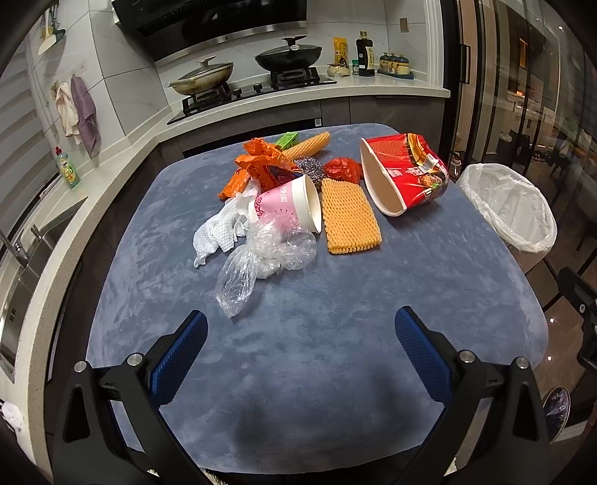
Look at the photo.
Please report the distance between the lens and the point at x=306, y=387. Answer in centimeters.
18.6 centimeters
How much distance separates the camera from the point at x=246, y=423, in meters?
0.164 meters
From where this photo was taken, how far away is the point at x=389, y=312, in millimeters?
226 millimeters
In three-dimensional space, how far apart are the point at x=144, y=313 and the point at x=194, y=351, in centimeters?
24.0 centimeters
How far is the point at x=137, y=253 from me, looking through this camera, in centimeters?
34.2 centimeters
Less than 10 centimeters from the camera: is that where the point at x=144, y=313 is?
No
